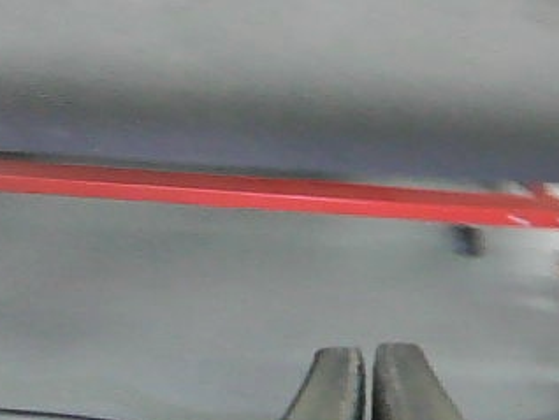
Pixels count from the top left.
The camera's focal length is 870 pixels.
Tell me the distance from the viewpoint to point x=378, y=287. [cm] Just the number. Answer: 156.3
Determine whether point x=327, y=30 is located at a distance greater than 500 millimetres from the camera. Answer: Yes.
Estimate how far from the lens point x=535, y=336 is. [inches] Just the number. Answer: 57.7
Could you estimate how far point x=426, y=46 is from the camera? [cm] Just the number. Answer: 61.0
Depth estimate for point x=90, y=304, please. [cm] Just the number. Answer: 156.4
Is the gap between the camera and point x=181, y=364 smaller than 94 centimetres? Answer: No.
